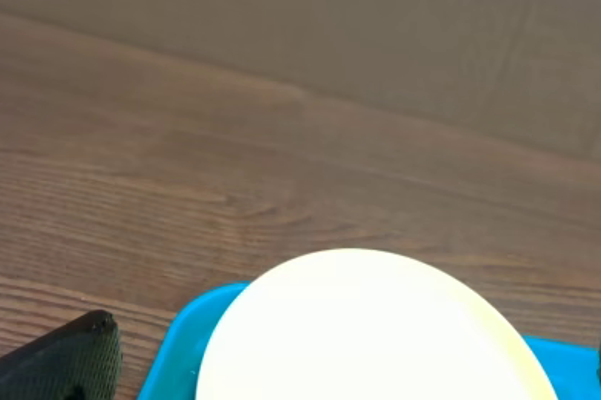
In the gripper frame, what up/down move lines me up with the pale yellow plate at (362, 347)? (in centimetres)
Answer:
Shift 15.2 centimetres down.
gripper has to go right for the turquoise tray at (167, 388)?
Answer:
No
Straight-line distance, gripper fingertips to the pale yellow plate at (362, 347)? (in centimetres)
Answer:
Approximately 20.8 centimetres.
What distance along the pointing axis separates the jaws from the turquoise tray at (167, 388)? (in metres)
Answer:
Looks like 0.099 metres.
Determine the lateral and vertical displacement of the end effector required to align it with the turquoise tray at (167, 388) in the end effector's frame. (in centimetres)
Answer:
Go 9.6 centimetres left and 13.6 centimetres down.
